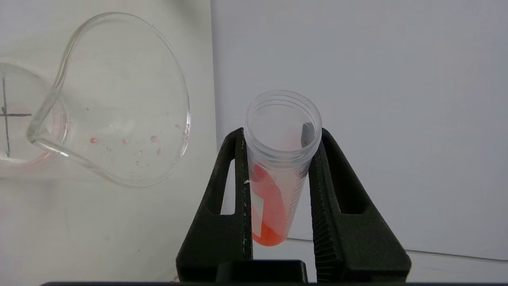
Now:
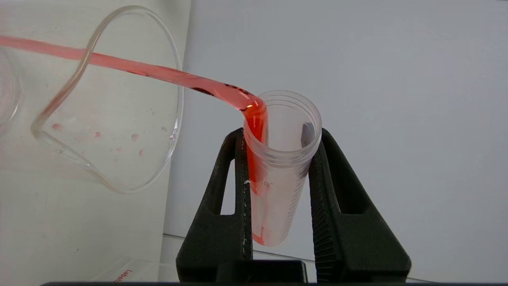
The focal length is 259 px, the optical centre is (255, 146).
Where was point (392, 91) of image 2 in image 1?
[442, 45]
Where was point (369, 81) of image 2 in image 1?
[411, 40]
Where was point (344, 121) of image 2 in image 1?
[388, 91]
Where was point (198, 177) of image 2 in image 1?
hidden
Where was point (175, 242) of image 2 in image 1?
hidden
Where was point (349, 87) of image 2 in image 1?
[387, 52]
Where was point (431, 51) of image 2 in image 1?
out of view
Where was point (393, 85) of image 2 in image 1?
[442, 38]
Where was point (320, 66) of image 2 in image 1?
[350, 38]
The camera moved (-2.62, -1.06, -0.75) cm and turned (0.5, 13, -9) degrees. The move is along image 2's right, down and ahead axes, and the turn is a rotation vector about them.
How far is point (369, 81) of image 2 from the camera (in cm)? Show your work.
In image 1: (411, 40)
Lens distortion: small
Corrected for the turn = (411, 40) rotated by (-0.5, -13, 9) degrees = (352, 72)
Parallax in x = 352 - 369 = -17 px
Pixels from centre = 352 - 255 = 97 px
Depth = (focal length * move right - pixels from centre * move ahead) / parallax = (259 * (-2.62) - 97 * (-0.75)) / (-17) = (-678.58 - (-72.75)) / (-17) = -605.83 / (-17) = 35.6 cm
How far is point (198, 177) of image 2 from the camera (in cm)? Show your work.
In image 1: hidden, so can't triangulate
Depth ≈ 40.1 cm
